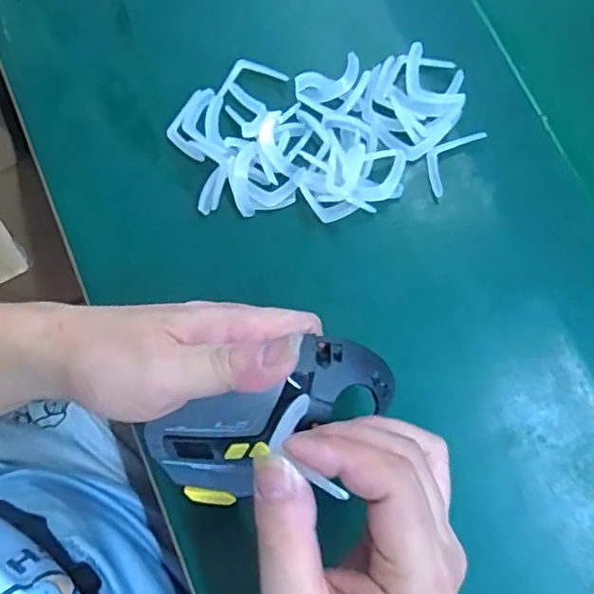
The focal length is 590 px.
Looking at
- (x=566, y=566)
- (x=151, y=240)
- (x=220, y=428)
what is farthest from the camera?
(x=151, y=240)

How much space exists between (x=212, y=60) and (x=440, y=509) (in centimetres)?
29.8

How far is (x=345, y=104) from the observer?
367 mm

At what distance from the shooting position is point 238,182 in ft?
1.161

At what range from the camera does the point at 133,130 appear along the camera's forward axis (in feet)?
1.224

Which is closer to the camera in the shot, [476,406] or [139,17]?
[476,406]

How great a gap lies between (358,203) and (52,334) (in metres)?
0.186

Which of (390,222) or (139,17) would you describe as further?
(139,17)

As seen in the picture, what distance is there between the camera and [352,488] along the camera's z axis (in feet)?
0.719

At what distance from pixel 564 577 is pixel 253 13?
383mm

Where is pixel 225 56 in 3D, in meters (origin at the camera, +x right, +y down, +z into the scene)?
(-0.046, -0.155, 0.380)

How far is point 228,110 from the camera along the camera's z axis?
368 mm

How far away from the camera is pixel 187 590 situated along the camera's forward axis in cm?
39.3

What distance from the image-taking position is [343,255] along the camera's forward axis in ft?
1.180

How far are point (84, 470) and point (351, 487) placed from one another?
0.291m

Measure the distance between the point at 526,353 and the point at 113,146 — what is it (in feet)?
0.919

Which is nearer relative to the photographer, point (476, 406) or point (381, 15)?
point (476, 406)

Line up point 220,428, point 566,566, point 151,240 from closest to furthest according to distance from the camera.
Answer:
point 220,428, point 566,566, point 151,240

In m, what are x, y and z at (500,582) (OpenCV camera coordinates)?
(0.108, 0.152, 0.315)

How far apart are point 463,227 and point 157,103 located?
207mm

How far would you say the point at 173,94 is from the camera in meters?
0.377

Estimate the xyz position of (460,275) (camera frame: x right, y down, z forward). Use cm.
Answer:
(9.8, -1.3, 35.5)

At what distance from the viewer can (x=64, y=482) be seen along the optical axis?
0.418 meters
